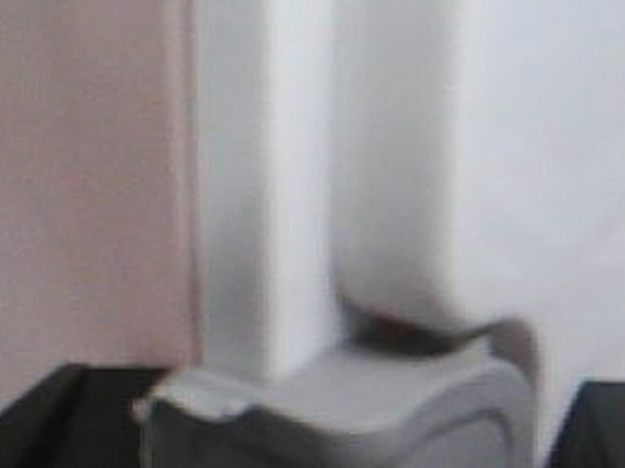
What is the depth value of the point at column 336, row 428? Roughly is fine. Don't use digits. eighty-six millimetres
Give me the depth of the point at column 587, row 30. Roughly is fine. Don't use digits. ninety-nine millimetres
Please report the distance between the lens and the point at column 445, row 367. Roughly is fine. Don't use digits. ninety-five millimetres
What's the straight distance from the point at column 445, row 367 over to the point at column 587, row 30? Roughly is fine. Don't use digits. thirty-one millimetres
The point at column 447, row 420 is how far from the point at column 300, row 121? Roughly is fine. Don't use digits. twenty-six millimetres
